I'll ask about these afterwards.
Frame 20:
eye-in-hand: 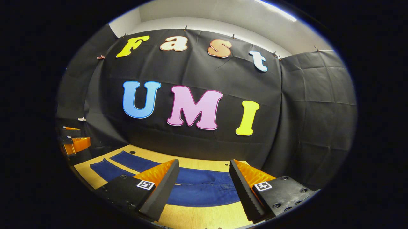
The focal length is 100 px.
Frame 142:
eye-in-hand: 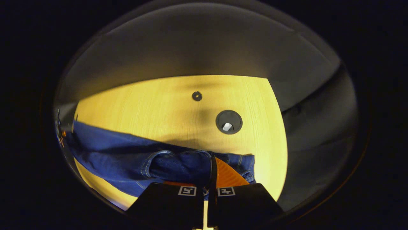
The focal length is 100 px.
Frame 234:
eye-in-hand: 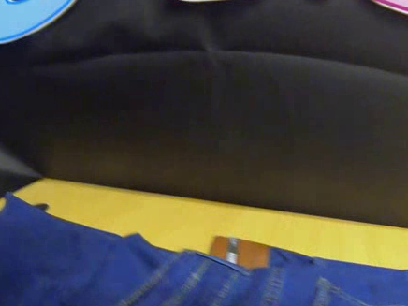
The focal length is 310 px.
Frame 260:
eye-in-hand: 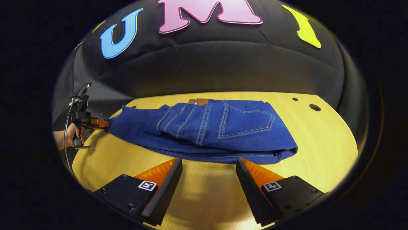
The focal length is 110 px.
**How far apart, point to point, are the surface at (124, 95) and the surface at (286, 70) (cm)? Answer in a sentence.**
The Euclidean distance from the surface at (124, 95) to the surface at (286, 70) measures 86 centimeters.

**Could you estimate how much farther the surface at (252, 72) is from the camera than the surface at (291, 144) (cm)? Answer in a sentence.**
The surface at (252, 72) is more remote from the camera than the surface at (291, 144) by 20 centimeters.

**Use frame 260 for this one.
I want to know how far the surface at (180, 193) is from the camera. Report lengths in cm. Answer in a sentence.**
The camera sees the surface at (180, 193) at a depth of 13 centimeters.

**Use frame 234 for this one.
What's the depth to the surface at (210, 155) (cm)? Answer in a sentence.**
In camera coordinates, the surface at (210, 155) has a depth of 42 centimeters.

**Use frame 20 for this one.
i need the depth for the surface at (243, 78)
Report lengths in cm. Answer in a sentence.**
Measured from the camera, the surface at (243, 78) is 74 centimeters away.

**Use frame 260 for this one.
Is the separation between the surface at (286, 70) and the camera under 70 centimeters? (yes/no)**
yes

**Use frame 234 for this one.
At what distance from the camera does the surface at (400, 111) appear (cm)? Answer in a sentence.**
The estimated depth of the surface at (400, 111) from the camera is 30 centimeters.

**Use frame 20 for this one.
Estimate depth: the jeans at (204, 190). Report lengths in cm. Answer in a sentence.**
The jeans at (204, 190) have a depth from the camera of 38 centimeters.

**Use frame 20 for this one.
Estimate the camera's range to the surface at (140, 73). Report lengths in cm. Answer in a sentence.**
From the lens, the surface at (140, 73) is about 61 centimeters away.

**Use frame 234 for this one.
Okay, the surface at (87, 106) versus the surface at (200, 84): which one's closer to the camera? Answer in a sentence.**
For the surface at (87, 106) versus the surface at (200, 84), closer to the camera is the surface at (200, 84).

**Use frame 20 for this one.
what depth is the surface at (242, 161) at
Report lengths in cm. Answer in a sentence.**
Seen from the camera, the surface at (242, 161) lies at a depth of 80 centimeters.

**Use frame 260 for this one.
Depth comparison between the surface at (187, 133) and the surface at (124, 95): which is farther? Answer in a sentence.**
Ranking the surface at (187, 133) and the surface at (124, 95) by depth, the farther comes out as the surface at (124, 95).

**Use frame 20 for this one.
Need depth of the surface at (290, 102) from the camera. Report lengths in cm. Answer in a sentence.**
Seen from the camera, the surface at (290, 102) lies at a depth of 74 centimeters.

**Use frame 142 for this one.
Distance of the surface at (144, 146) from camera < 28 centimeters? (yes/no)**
yes

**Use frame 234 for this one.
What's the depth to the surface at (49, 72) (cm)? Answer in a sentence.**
The z-distance from the camera to the surface at (49, 72) is 42 centimeters.

